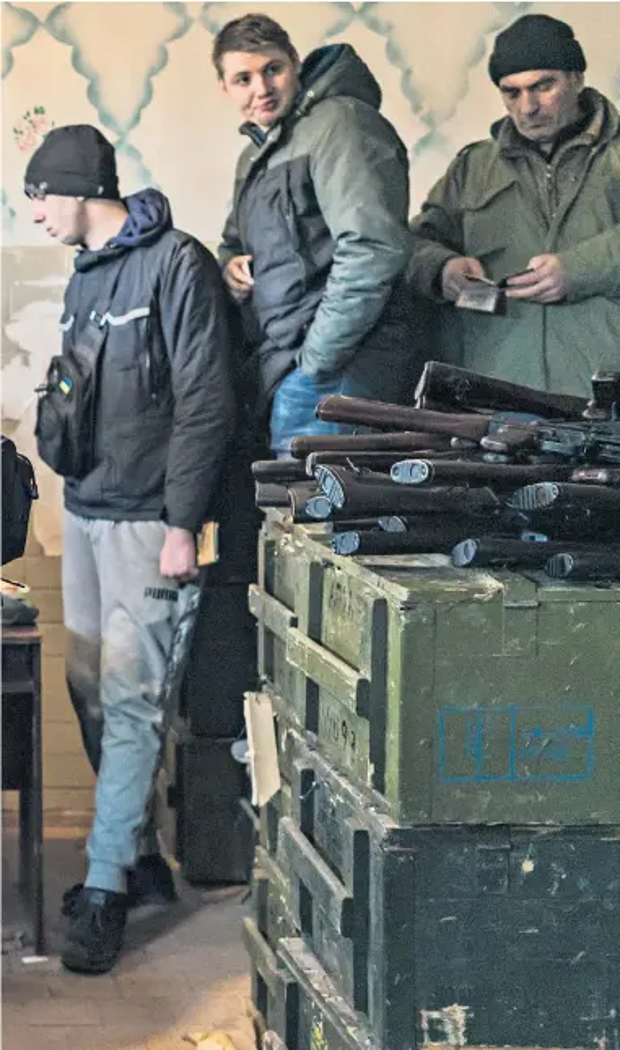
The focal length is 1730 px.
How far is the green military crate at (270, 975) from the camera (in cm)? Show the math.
Opposite edges: (244, 918), (260, 1049)
True span ≈ 24.8 cm
Apparent span = sqrt((260 - 244)^2 + (1049 - 918)^2) = 132 px
Depth = focal length * true span / apparent span = 1730 * 24.8 / 132 = 325.0 cm
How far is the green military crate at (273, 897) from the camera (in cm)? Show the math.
Opposite edges: (257, 845), (275, 949)
True span ≈ 19.9 cm
Apparent span = sqrt((275 - 257)^2 + (949 - 845)^2) = 106 px
Depth = focal length * true span / apparent span = 1730 * 19.9 / 106 = 324.8 cm
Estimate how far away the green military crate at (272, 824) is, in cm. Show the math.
Opposite edges: (285, 783), (262, 847)
True span ≈ 12.9 cm
Apparent span = sqrt((285 - 262)^2 + (847 - 783)^2) = 68 px
Depth = focal length * true span / apparent span = 1730 * 12.9 / 68 = 328.2 cm
